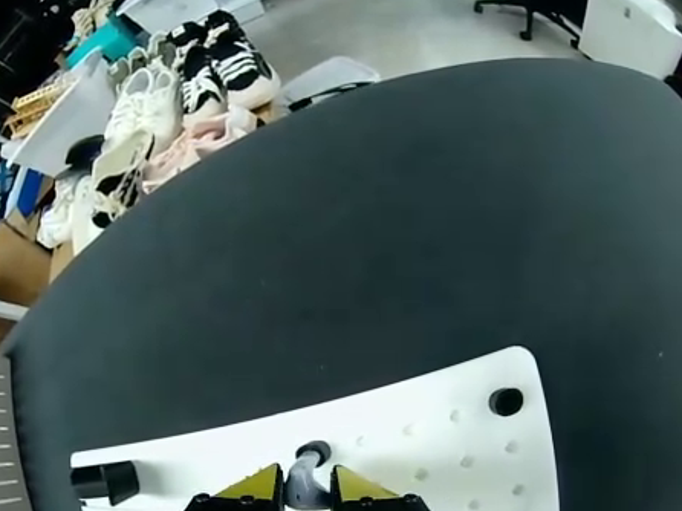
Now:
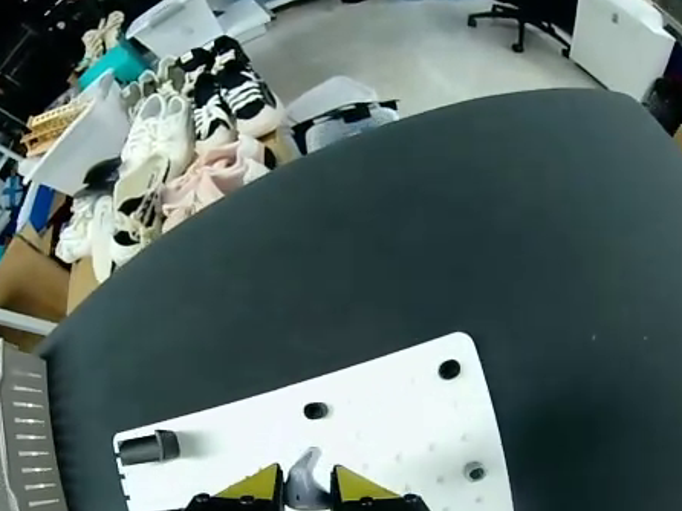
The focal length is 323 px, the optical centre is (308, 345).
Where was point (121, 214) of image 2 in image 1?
[100, 194]
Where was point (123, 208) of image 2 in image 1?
[101, 187]
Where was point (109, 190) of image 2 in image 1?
[89, 169]
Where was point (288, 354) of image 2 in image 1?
[275, 368]
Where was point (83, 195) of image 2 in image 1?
[65, 176]
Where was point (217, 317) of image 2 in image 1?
[183, 314]
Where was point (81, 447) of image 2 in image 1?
[46, 461]
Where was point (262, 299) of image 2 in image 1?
[241, 290]
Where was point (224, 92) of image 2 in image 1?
[215, 63]
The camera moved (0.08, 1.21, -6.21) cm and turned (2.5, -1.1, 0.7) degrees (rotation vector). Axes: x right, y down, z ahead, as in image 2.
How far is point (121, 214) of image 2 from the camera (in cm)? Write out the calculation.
In image 1: (100, 194)
Lens distortion: too large to triangulate
Depth ≈ 53.7 cm
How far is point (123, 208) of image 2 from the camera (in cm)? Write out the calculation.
In image 1: (101, 187)
Lens distortion: too large to triangulate
Depth ≈ 52.8 cm
